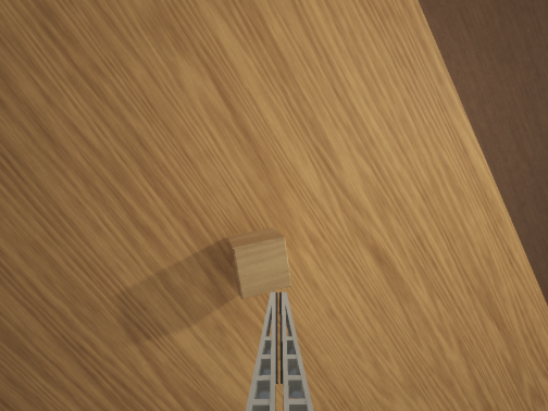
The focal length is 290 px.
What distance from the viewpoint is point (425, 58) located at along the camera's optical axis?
0.326m

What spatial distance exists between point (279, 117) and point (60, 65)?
7.42 inches

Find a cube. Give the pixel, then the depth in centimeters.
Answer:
(259, 262), 25.3 centimeters

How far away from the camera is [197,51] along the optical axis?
26.3 cm

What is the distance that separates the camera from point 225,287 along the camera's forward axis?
11.64 inches

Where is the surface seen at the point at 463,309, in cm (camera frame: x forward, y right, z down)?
(38.4, 25.1, 13.7)

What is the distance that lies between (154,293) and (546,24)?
191.5 cm

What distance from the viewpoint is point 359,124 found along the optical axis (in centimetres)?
31.4

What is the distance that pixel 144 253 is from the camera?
0.272 m

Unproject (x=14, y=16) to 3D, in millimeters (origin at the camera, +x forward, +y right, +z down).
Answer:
(227, -200, -146)

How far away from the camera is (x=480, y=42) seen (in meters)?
1.204

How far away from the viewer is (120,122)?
0.833 feet

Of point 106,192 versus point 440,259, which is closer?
point 106,192

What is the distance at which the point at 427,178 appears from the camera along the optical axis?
0.346m

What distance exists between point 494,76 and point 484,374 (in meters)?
1.333

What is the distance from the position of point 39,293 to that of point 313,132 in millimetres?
287

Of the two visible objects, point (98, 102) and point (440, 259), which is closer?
point (98, 102)
